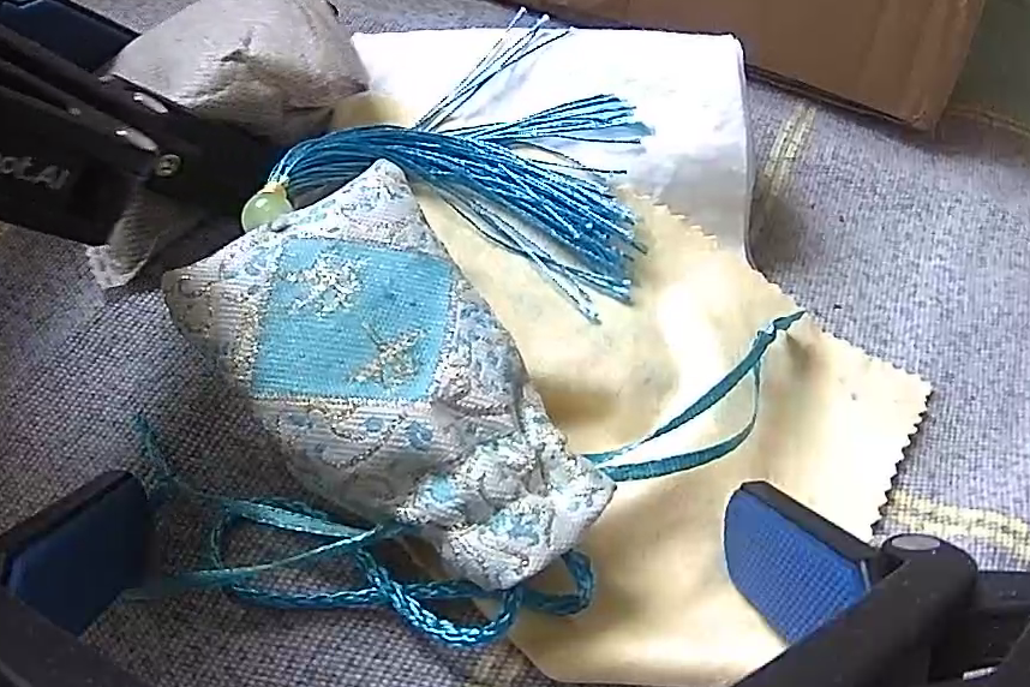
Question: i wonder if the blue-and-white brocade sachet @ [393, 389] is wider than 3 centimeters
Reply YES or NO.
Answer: YES

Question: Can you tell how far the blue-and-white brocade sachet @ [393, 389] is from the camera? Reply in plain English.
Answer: Maybe 13.7 centimeters.

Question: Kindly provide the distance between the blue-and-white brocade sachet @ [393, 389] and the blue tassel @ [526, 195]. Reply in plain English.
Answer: roughly 6.8 centimeters

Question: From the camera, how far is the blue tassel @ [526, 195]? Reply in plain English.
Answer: It's 18.9 centimeters away.

